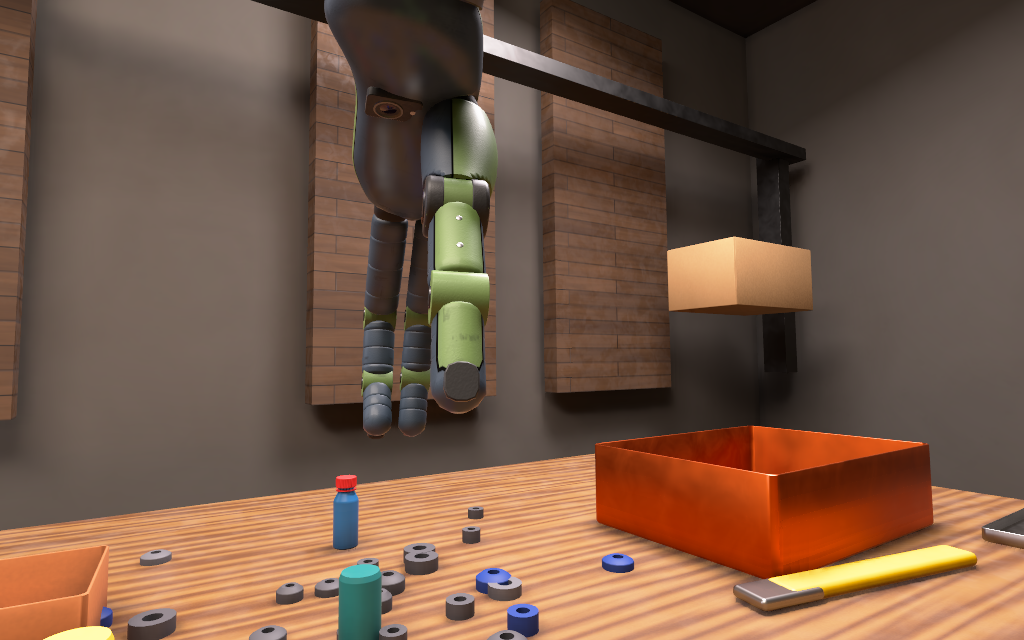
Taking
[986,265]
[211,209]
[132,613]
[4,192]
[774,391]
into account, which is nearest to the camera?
[132,613]

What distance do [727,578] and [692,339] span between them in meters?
1.843

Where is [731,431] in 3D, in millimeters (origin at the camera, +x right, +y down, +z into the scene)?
(447, 227, 1167)

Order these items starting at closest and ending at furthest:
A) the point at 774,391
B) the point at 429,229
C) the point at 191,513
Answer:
1. the point at 429,229
2. the point at 191,513
3. the point at 774,391

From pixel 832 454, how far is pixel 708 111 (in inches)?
78.61

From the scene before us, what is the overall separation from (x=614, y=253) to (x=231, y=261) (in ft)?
4.159

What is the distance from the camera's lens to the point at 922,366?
7.047 feet

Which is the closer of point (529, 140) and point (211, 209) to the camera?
point (211, 209)

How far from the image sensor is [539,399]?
1999 mm

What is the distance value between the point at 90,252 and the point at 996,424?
9.028 ft

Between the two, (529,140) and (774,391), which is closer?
(529,140)

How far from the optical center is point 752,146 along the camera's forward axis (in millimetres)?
2281

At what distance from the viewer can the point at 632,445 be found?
3.320ft

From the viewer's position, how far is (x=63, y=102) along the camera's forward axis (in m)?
1.313

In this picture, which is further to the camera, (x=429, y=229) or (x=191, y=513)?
(x=191, y=513)

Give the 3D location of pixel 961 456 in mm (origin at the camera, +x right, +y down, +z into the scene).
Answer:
(1598, 485, 2039)

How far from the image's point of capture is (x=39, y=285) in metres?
1.269

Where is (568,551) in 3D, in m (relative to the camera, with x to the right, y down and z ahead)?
(0.080, 0.329, 0.814)

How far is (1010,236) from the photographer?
6.377 ft

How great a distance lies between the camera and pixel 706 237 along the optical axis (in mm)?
2560

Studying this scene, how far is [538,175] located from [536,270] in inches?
13.59

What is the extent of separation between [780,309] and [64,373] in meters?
2.082

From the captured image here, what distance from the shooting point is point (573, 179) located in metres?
2.017
